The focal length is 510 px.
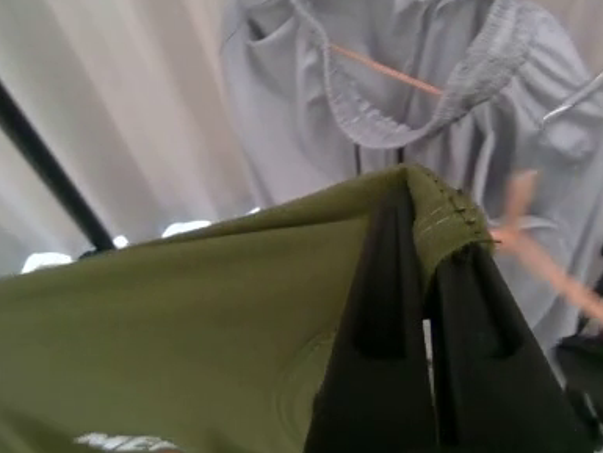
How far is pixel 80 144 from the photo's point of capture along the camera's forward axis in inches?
48.69

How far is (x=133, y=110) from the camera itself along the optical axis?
1.20 m

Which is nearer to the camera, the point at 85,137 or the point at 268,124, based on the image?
the point at 268,124

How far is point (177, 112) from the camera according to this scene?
122.4cm

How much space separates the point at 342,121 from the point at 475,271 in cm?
38.7

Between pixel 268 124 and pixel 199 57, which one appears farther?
pixel 199 57

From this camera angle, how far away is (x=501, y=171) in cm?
40.6

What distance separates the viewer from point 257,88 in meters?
0.59

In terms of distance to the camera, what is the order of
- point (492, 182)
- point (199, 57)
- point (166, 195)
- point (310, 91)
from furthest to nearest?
point (166, 195)
point (199, 57)
point (310, 91)
point (492, 182)

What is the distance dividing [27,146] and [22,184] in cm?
94.8

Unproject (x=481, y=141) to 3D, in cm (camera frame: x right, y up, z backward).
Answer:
(14.5, 6.8, -39.4)

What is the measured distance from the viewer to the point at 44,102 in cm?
113.2

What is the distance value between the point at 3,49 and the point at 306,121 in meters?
0.78

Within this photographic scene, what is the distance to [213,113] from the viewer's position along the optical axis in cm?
124.3

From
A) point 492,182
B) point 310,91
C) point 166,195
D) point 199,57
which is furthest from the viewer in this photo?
point 166,195

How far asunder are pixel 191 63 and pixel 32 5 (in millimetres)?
298

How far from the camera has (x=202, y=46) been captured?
1.10 meters

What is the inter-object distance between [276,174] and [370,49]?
22.4cm

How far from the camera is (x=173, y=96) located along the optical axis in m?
1.19

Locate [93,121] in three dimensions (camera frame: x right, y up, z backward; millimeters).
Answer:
(-459, 236, -1202)

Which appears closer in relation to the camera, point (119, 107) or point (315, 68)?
point (315, 68)

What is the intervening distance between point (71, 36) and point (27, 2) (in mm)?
90

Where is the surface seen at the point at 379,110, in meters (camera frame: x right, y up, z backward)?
(0.076, 0.111, -0.481)
